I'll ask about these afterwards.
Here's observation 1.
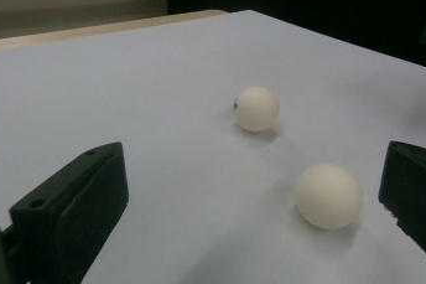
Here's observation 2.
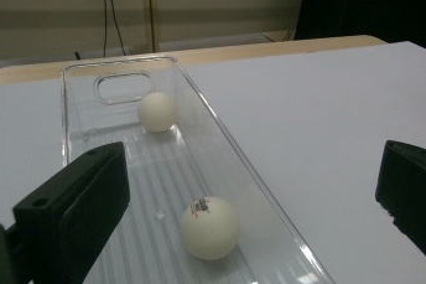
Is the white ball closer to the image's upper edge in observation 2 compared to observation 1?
yes

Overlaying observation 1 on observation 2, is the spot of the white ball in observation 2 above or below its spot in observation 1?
above

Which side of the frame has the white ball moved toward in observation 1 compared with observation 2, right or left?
right

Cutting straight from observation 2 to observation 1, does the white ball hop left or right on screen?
right

